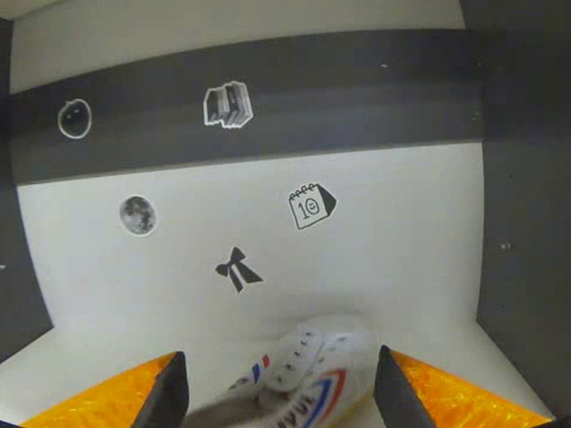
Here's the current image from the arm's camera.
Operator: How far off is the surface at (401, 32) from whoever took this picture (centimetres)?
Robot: The surface at (401, 32) sits about 29.6cm away.
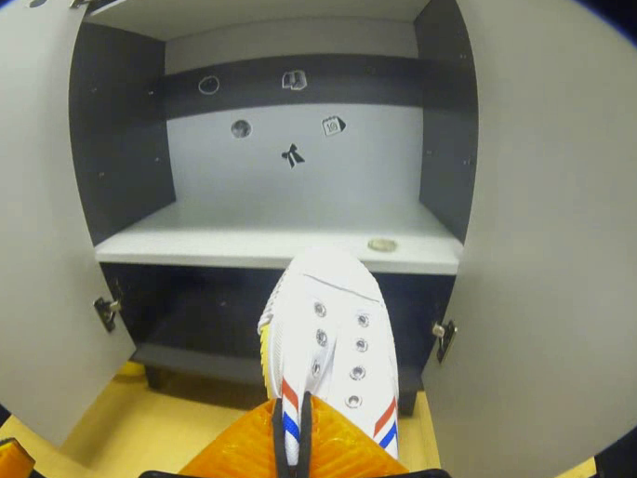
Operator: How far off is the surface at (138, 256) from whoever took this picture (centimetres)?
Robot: The surface at (138, 256) sits about 31.7cm away.
